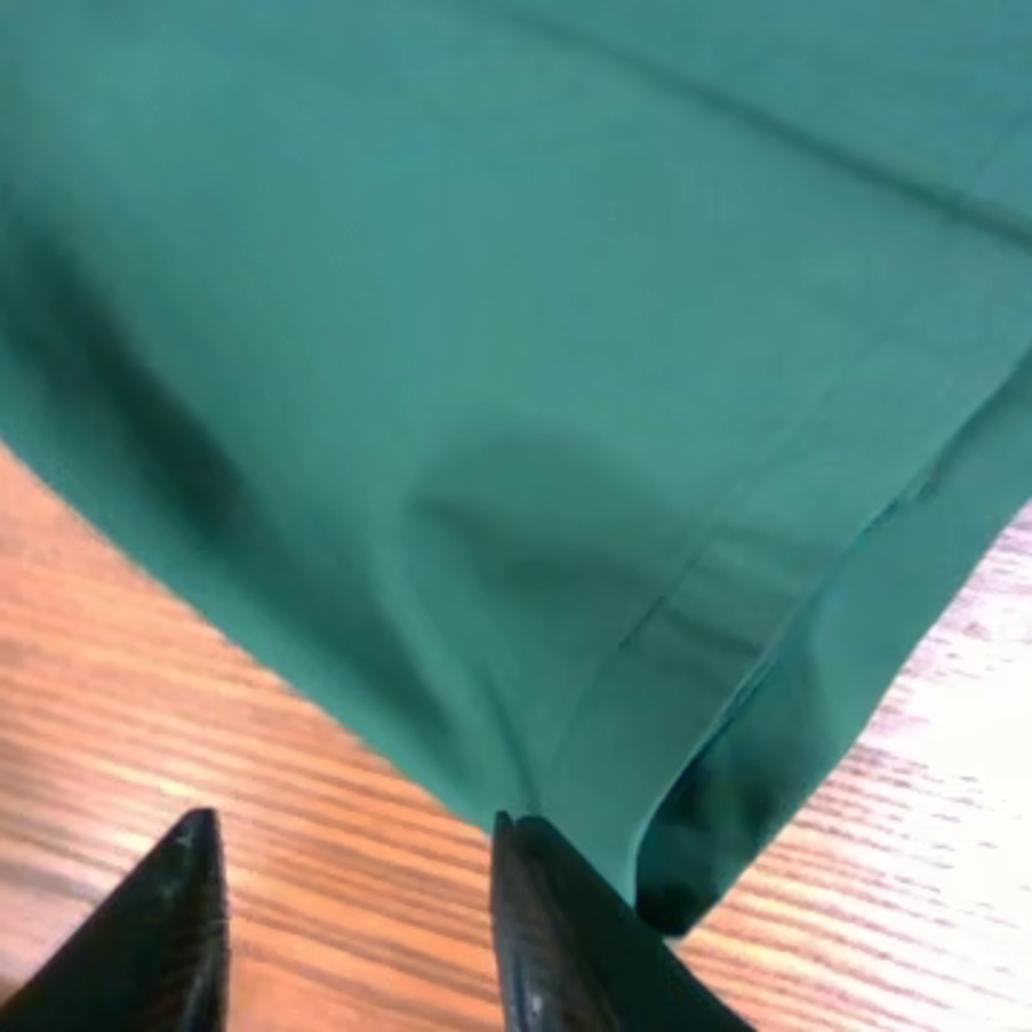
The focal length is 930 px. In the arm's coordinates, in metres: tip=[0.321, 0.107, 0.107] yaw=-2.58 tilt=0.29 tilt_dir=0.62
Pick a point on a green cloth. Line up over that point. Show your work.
Green cloth: pixel (557, 331)
Spot straight below the gripper: (541, 450)
Error right in the picture ≈ 0.001 m
Error up in the picture ≈ 0.026 m
Picture right, in the arm's axes = (cos(yaw), sin(yaw)) = (cos(-2.58), sin(-2.58)) = (-0.846, -0.533)
Picture up, in the arm's axes = (-sin(yaw), cos(yaw)) = (0.533, -0.846)
Move = error right × picture right + error up × picture up = 0.001 × (-0.846, -0.533) + 0.026 × (0.533, -0.846) = (0.013, -0.023) m
New position = tip + move = (0.321, 0.107) + (0.013, -0.023) = (0.334, 0.084) m
Length of the move = √(0.013² + (-0.023)²) = 0.026 m
Lined up to begin with (within 0.02 m)? 0.026 ≥ 0.02, so no
